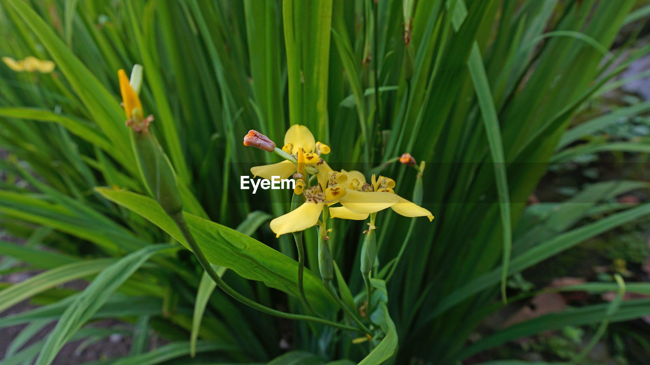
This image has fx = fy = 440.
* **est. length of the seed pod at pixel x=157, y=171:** 0.032 m.
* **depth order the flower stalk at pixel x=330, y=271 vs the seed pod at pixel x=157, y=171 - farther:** The flower stalk.
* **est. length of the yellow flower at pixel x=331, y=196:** 0.060 m.
